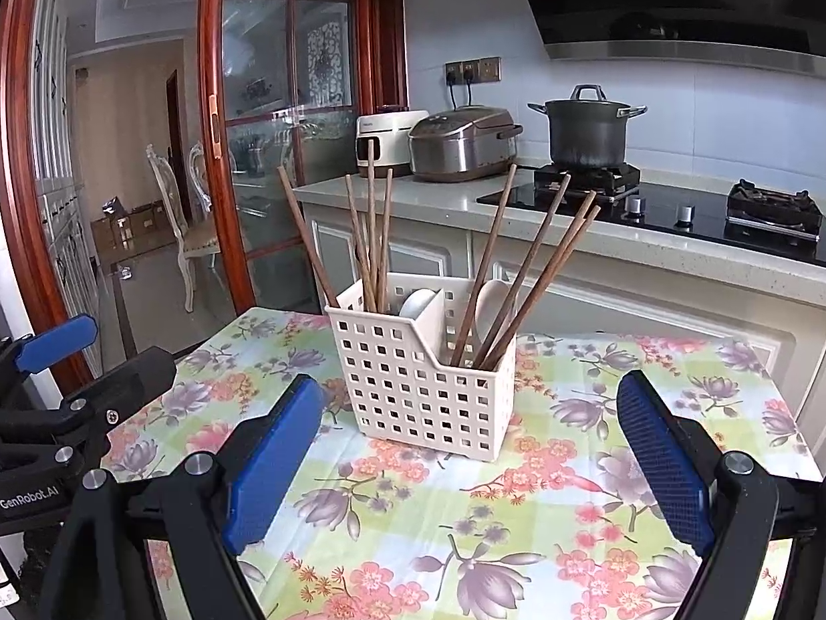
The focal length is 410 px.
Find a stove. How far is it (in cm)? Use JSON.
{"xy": [759, 219], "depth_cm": 67.7}
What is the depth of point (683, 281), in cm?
62.0
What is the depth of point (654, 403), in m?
0.10
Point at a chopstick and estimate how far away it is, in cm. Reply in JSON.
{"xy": [332, 297], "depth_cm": 32.6}
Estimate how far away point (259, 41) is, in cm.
121.3
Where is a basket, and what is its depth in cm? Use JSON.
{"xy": [406, 397], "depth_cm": 34.3}
